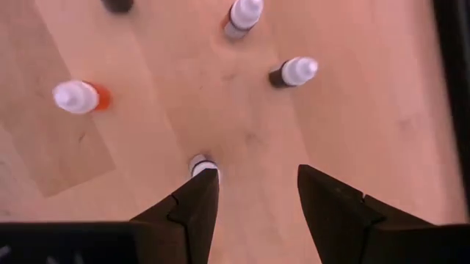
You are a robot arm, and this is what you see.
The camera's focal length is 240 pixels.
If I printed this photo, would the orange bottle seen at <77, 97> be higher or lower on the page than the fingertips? The orange bottle seen at <77, 97> is higher in the photo.
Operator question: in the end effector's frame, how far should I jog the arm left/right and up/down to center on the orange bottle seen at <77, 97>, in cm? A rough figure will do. Shift 9 cm to the left and 3 cm up.
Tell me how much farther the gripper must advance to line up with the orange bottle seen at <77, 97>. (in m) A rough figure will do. Close to 0.02 m.
